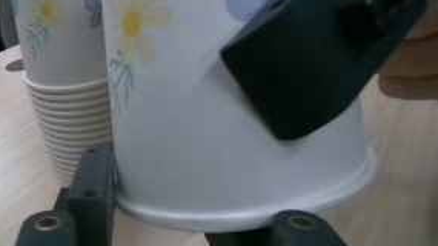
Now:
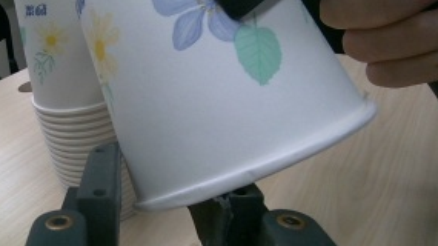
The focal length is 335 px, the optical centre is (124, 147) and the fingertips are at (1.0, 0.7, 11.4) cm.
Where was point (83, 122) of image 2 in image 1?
[78, 100]
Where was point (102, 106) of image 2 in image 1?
[101, 84]
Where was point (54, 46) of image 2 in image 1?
[49, 17]
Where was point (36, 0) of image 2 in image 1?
out of view
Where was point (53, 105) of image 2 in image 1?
[46, 81]
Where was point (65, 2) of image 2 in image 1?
out of view
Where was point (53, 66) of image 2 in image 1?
[47, 39]
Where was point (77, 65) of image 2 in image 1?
[75, 38]
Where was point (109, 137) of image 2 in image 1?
[107, 118]
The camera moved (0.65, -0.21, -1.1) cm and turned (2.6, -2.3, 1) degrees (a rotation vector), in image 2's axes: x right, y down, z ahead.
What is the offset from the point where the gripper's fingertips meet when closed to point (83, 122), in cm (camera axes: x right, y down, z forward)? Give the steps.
Match in image 1: (78, 100)
Lens distortion: small
With the camera's turn undone = (78, 100) rotated by (-2.6, 2.3, -1) degrees = (91, 116)
Parallax in x = 91 − 83 = 8 px, too small to triangulate
Depth by eye ≈ 21.2 cm
Right of the camera = (x − centre x) × depth / focal length = (83 − 124) × 21.2 / 335 = -2.6 cm
Down from the camera = (y − centre y) × depth / focal length = (122 − 147) × 21.2 / 335 = -1.6 cm
From the fingertips = (right, down, depth) − fingertips = (-2.6, -1.6, 21.2) − (1.0, 0.7, 11.4) = (-3.6, -2.3, 9.8) cm
Between the fingers? no
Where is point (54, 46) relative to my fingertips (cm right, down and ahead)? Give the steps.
Match in image 1: (49, 17)
Lens distortion: small
With the camera's turn undone = (49, 17) rotated by (-2.6, 2.3, -1) degrees = (62, 36)
Parallax in y = 36 − 46 = -10 px
Pixels from centre = 36 − 147 = -111 px
Depth = (focal length × move down − pixels from centre × move ahead) / parallax = (335 × (-0.21) − (-111) × (-1.1)) / (-10) = (-70.35 − 122.1) / (-10) = -192.45 / (-10) = 19.2 cm
Right of the camera = (x − centre x) × depth / focal length = (54 − 124) × 19.2 / 335 = -4.0 cm
Down from the camera = (y − centre y) × depth / focal length = (46 − 147) × 19.2 / 335 = -5.8 cm
From the fingertips = (right, down, depth) − fingertips = (-4.0, -5.8, 19.2) − (1.0, 0.7, 11.4) = (-5.0, -6.5, 7.8) cm
Between the fingers? no
